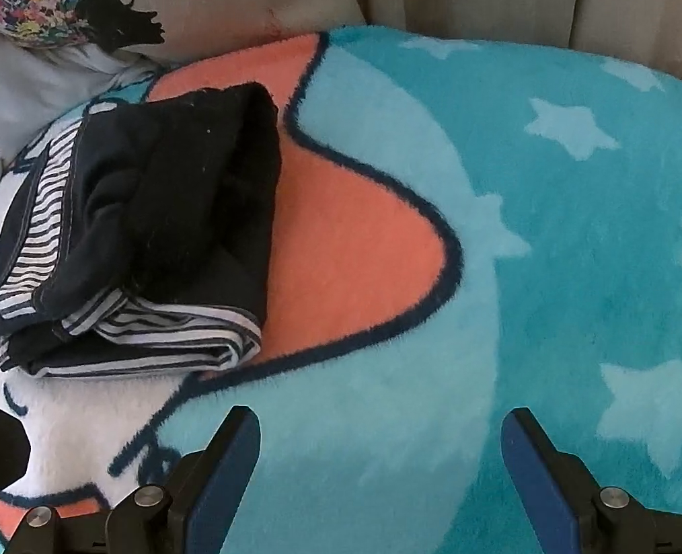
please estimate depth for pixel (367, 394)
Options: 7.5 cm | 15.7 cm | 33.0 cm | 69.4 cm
15.7 cm
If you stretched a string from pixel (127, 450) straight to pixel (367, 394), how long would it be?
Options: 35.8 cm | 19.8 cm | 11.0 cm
11.0 cm
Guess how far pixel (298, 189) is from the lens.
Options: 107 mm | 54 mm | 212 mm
212 mm
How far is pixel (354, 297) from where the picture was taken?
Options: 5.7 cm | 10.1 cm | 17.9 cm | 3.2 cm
17.9 cm
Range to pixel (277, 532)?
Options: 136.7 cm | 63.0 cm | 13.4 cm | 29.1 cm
13.4 cm
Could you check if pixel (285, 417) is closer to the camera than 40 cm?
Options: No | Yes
Yes
